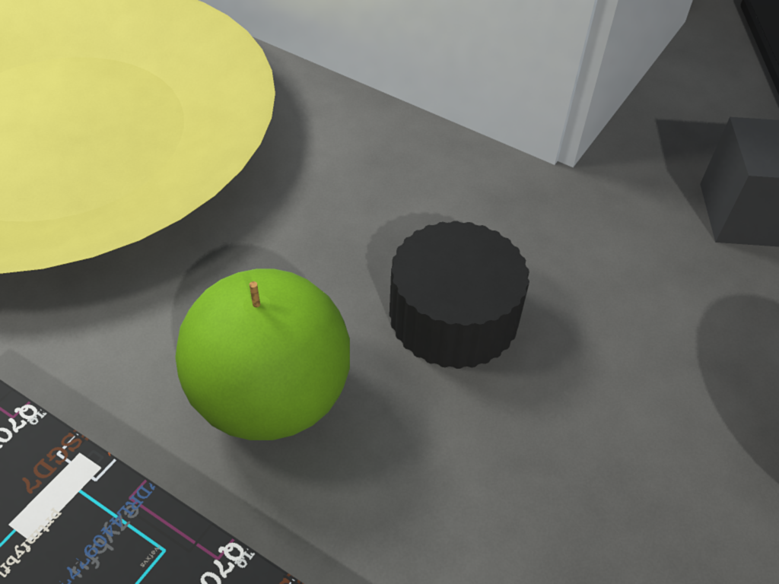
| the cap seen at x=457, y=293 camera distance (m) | 0.300 |
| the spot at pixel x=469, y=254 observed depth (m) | 0.313 |
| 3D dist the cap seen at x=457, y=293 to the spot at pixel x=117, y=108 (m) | 0.214 |
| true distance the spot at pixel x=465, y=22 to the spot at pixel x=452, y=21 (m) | 0.007 |
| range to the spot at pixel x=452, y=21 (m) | 0.369 |
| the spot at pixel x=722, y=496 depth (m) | 0.280 |
